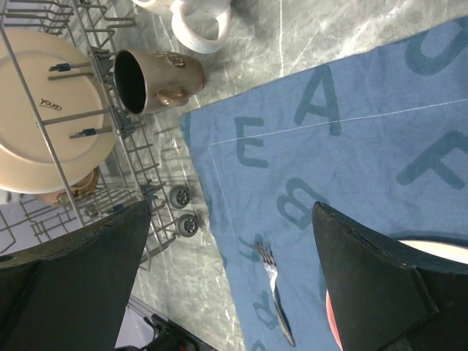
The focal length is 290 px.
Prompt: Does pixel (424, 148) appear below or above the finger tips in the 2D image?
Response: Pixel (424, 148) appears above the finger tips in the 2D image.

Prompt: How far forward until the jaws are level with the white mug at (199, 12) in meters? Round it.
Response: In the gripper's forward direction, the gap from the tips to the white mug at (199, 12) measures 0.19 m.

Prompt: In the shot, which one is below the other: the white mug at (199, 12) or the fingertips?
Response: The fingertips appear below the white mug at (199, 12) in the shot.

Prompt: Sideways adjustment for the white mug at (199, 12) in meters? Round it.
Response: The side offset from the fingertips to the white mug at (199, 12) works out to 0.03 m to the left.

